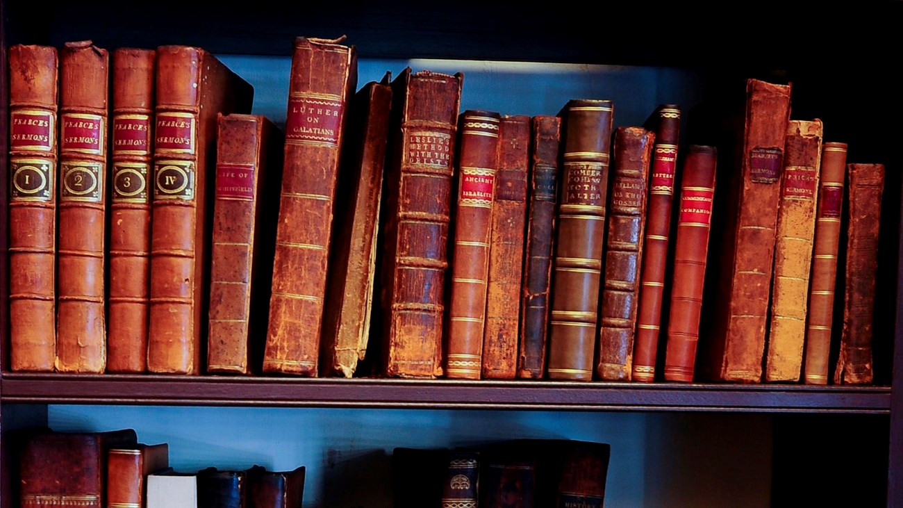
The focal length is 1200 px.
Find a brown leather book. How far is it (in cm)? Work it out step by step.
Position in the image: (307, 201)
Opposite edges: (288, 372), (324, 39)
Span in pixels = sqrt((324 - 288)**2 + (372 - 39)**2) = 335 px
Actual span ~ 22.3 cm
Distance from the camera = focal length * actual span / span in pixels = 1200 * 22.3 / 335 = 79.9 cm
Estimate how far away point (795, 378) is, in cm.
82.3
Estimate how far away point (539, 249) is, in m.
0.819
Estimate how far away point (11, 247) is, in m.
0.786
